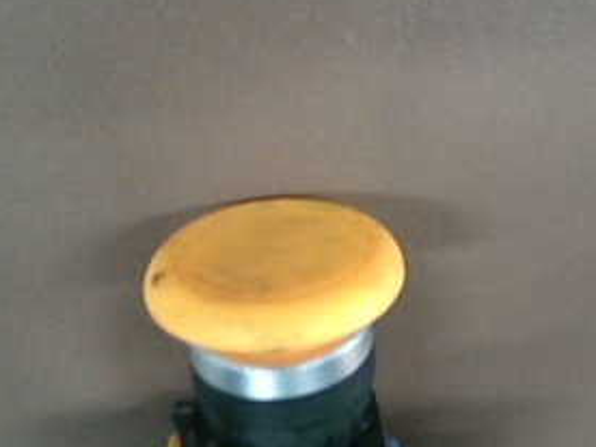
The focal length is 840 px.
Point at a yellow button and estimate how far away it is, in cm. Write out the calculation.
Location: (266, 281)
Opposite edges: (145, 282), (402, 282)
Size in pixels = 402 - 145 = 257 px
Real size: about 3.8 cm
Distance from the camera = focal length * real size / size in pixels = 840 * 3.8 / 257 = 12.4 cm
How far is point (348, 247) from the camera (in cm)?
12.9
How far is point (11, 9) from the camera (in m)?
0.124
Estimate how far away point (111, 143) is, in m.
0.134
